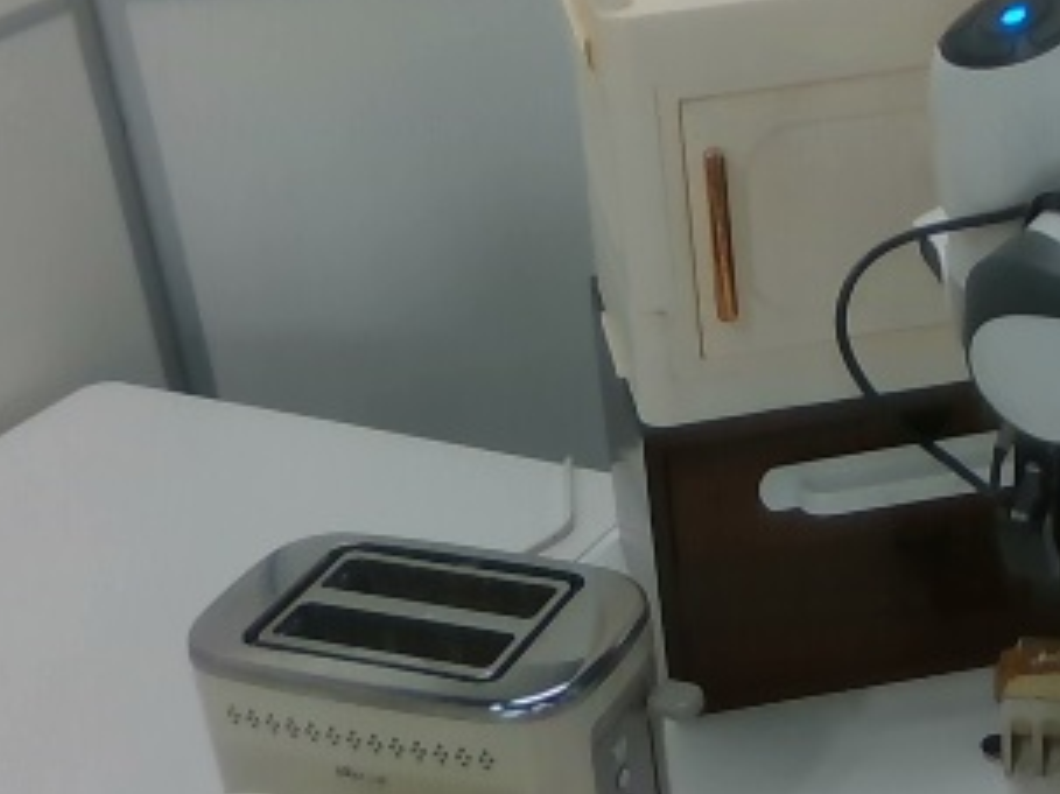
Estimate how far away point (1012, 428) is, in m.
1.094
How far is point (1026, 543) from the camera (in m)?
1.119
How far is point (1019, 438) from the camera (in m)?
1.097
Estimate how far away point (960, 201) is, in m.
0.985
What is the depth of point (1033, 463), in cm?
110.6
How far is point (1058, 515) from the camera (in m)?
1.140
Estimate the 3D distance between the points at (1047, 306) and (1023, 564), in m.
0.286
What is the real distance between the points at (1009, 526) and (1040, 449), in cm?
4.3
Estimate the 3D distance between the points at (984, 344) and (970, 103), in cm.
11.6
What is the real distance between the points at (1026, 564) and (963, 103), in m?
0.287
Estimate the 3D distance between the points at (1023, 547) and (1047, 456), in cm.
5.2
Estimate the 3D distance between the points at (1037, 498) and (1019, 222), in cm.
17.7
